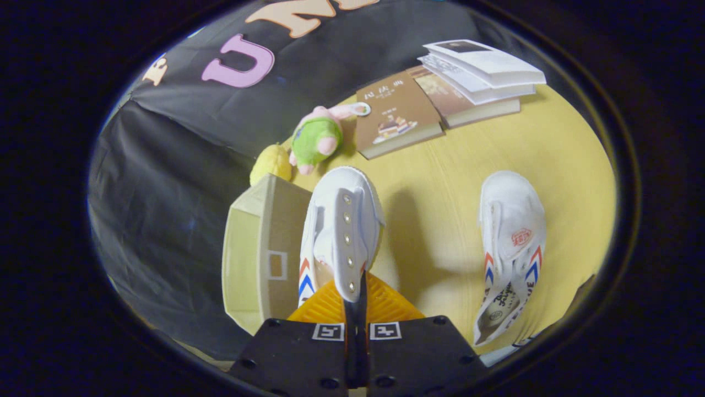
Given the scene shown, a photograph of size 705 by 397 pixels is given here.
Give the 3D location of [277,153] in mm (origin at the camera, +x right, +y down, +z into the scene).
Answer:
(-240, -183, 495)

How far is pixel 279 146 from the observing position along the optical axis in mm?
540

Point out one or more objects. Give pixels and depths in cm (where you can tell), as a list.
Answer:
- yellow lemon-like toy [271,162]: 47.1 cm
- brown book [396,113]: 30.4 cm
- white canvas shoe [341,220]: 12.0 cm
- yellow table [562,160]
- storage box [259,248]: 17.4 cm

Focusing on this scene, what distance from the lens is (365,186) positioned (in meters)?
0.153

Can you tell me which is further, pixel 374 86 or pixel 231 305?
pixel 374 86

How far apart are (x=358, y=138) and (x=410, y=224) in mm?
216

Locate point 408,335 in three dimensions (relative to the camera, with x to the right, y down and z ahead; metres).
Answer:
(0.022, 0.063, 0.055)

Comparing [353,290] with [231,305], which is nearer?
[353,290]

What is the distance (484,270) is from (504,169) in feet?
0.530

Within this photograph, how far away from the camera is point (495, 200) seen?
0.529 feet

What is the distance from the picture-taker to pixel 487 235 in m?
0.158

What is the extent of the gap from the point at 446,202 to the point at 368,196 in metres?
0.147

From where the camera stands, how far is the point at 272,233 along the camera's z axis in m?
0.195

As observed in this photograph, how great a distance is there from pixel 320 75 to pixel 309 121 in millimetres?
405

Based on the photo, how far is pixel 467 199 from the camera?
21.8 centimetres

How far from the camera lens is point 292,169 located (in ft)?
1.750

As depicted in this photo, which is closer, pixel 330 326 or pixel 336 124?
pixel 330 326

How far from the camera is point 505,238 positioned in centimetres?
13.8
